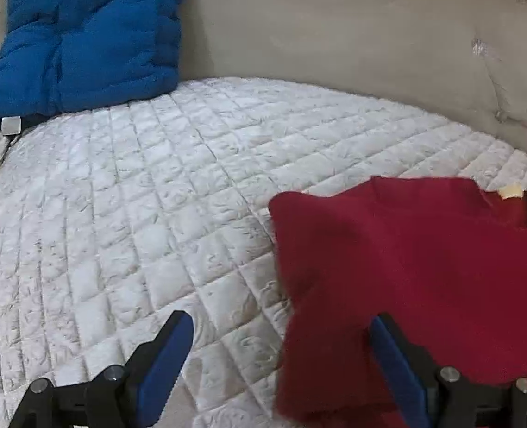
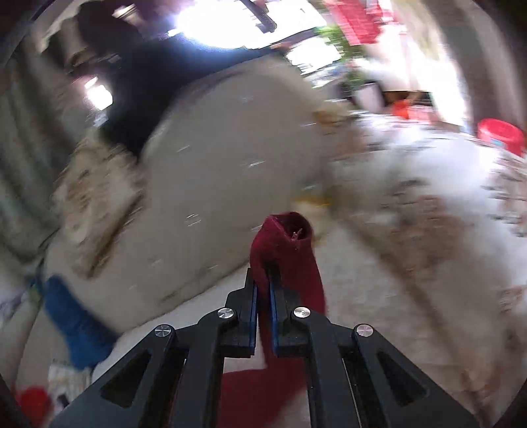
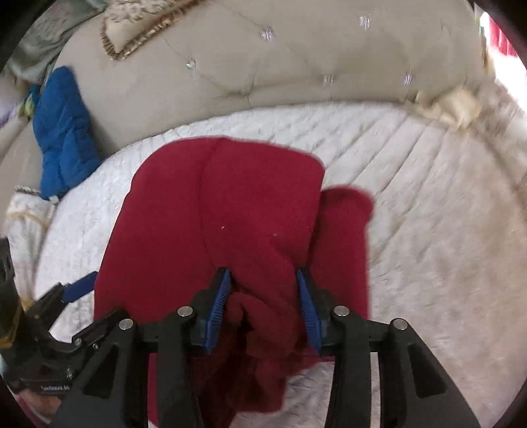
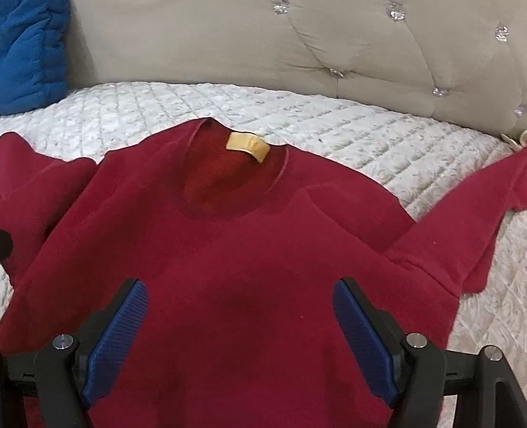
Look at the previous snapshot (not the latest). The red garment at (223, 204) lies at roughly 13 centimetres from the camera.
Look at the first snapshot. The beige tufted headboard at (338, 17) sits 32 centimetres from the camera.
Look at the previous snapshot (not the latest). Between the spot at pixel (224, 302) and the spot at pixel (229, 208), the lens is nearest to the spot at pixel (224, 302).
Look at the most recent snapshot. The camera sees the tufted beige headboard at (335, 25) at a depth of 33 centimetres.
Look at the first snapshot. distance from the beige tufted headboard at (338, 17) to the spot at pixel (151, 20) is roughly 26 centimetres
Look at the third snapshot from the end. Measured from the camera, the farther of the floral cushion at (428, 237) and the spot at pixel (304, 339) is the floral cushion at (428, 237).
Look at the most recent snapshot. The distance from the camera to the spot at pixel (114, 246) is 19 centimetres.
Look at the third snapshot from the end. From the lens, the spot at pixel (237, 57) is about 38 centimetres away.
